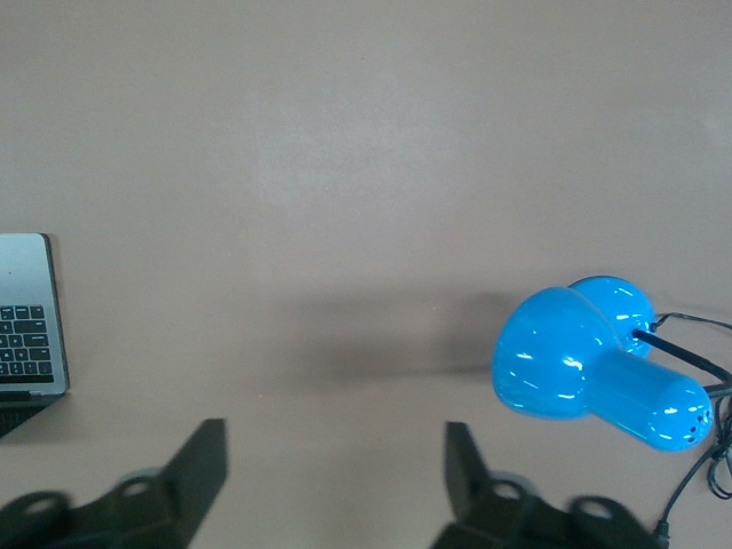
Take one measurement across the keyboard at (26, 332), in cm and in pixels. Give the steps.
Real size ≈ 10.2 cm
Endpoints: (26, 305), (26, 382)
Size in the image = 382 - 305 = 77 px
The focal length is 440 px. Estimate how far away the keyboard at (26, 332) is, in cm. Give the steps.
Distance from the camera = focal length · real size / size in the image = 440 · 10.2 / 77 = 58.3 cm
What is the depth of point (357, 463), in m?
0.600
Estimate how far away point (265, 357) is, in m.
0.577
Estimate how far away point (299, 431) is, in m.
0.593
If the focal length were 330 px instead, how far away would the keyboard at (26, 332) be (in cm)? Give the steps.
Distance from the camera = focal length · real size / size in the image = 330 · 10.2 / 77 = 43.7 cm
